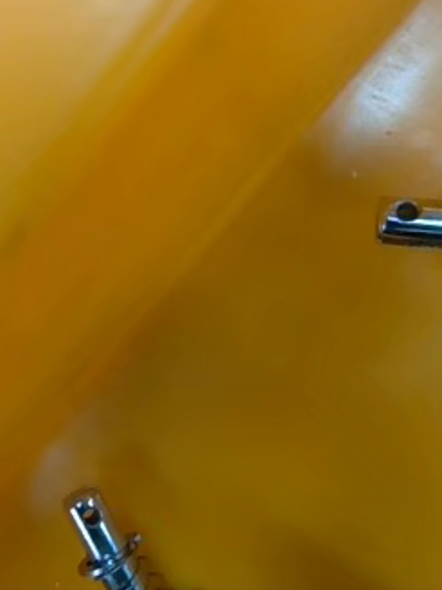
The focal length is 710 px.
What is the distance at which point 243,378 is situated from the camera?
9.7 centimetres

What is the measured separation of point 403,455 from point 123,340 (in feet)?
0.138

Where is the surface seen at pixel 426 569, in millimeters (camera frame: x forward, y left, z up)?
(99, -30, -40)

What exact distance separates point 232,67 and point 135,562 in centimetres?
7.0

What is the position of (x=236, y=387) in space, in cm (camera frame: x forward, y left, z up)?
(9.7, -0.2, -1.3)

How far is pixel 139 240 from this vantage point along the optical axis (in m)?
0.094

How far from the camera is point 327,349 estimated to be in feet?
0.312

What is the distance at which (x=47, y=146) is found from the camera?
0.094 meters

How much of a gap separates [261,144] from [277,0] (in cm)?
1.7

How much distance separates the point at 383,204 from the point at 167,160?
1.11 inches

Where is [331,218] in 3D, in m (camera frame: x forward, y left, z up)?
(0.092, -0.014, 0.010)

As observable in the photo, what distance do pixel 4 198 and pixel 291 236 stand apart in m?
0.038

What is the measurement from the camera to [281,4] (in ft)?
0.289

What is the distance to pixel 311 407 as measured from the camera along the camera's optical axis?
97mm

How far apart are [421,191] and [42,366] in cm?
5.6

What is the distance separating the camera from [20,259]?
0.096m

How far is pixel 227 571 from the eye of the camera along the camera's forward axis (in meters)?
0.102

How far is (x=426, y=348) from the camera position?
9.4 cm
